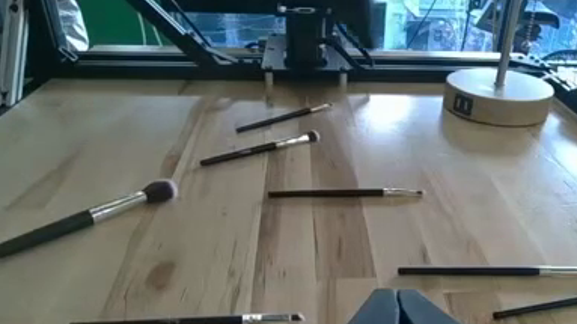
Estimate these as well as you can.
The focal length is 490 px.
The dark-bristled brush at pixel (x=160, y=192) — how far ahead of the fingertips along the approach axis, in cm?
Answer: about 30.6 centimetres
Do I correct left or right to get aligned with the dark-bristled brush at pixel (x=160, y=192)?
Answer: left
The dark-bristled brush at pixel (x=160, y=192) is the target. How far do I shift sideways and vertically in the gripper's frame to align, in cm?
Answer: left by 17.9 centimetres; down by 6.6 centimetres
